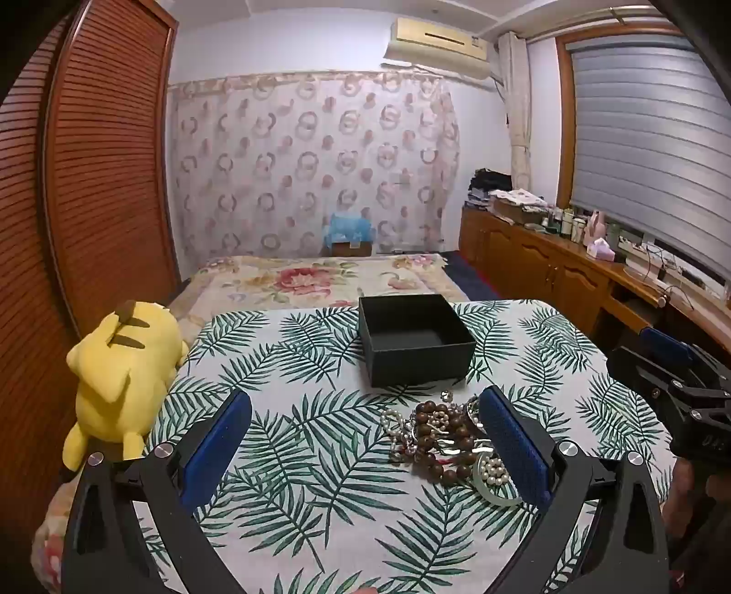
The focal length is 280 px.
- Camera-to-point x=270, y=92 range (cm)? Just the number.
= 154
- Camera-to-point x=183, y=180 range (cm)? Just the number.
= 170
- Camera-to-point x=351, y=93 range (cm)? Just the number.
= 166
- Camera-to-point x=300, y=169 range (cm)? Just the number.
= 189
- Camera-to-point x=125, y=293 range (cm)? Just the number.
= 75
- Camera-to-point x=225, y=262 range (cm)? Just the number.
= 136
